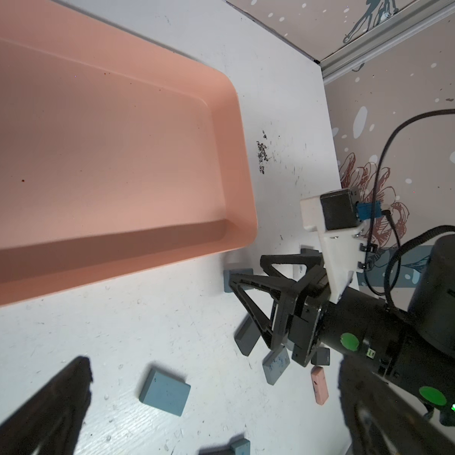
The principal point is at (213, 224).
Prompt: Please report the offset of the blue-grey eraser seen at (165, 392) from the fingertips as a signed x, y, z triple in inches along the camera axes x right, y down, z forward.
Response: (-1.7, 3.6, 5.3)

